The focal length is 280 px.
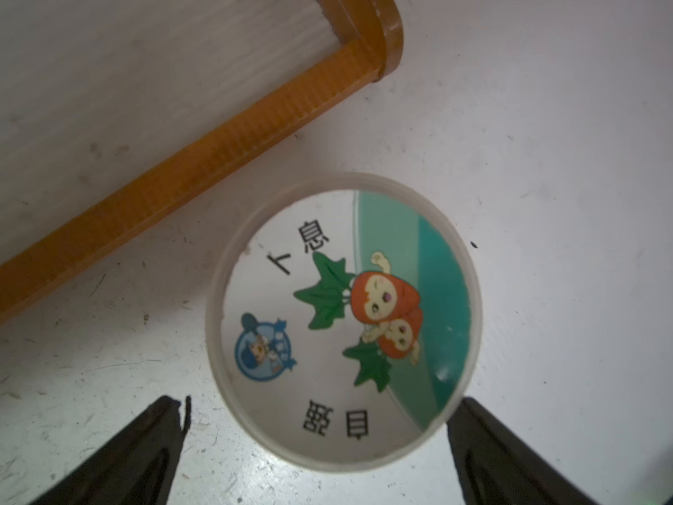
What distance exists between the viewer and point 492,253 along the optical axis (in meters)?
0.185

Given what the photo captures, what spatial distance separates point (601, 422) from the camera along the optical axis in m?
0.200

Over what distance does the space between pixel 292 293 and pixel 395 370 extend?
37 mm

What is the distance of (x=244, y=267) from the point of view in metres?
0.076

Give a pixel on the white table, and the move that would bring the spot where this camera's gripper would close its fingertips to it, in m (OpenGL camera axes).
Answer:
(570, 175), offset (0.159, 0.098, -0.100)

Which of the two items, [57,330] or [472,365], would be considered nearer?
[472,365]

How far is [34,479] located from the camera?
0.457 ft

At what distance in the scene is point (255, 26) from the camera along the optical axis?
0.520 feet

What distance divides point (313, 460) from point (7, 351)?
0.177 meters

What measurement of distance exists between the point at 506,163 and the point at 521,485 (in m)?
0.170

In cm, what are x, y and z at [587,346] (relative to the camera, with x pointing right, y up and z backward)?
(16.5, -5.8, -19.8)

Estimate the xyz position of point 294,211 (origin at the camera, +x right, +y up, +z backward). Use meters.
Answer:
(-0.012, 0.011, -0.078)

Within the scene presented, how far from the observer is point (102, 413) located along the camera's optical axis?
0.145m

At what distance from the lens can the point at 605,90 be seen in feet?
0.657

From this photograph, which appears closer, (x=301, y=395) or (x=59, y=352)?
(x=301, y=395)

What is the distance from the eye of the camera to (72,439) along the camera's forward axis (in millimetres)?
143

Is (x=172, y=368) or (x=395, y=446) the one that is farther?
(x=172, y=368)

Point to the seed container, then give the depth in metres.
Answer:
(343,323), 0.081 metres

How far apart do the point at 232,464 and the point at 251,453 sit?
0.47 inches

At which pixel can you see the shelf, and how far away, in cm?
(159, 192), 13.0 cm
